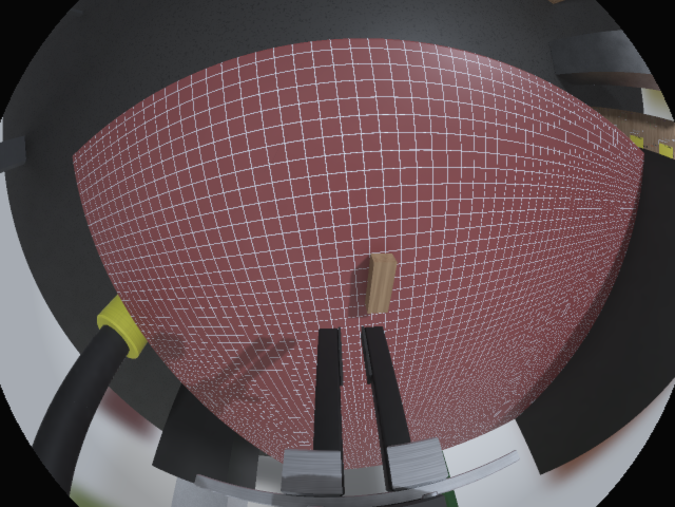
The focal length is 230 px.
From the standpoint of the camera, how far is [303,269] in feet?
0.607

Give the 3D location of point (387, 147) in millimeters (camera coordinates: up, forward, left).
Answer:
(75, 145, -35)

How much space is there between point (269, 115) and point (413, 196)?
4.78 inches

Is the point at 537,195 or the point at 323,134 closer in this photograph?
the point at 323,134

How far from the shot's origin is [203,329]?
0.699 feet

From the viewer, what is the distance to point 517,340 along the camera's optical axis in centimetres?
26.9

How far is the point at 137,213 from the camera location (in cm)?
15.0

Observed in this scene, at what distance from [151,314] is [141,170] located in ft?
0.565

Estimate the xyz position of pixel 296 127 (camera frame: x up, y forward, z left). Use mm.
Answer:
(86, 135, 28)

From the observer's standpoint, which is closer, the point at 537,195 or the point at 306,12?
the point at 537,195

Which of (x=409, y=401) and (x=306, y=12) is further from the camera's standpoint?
(x=306, y=12)

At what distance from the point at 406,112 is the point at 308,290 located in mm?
164

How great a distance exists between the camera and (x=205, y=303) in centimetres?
19.7

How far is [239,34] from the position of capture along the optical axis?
22.74 inches

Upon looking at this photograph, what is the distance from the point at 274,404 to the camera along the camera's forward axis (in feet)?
0.959

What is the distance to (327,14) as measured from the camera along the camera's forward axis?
22.35 inches

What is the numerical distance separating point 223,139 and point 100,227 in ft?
0.622

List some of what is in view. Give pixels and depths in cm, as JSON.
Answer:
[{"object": "block", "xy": [380, 282], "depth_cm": 17.7}]
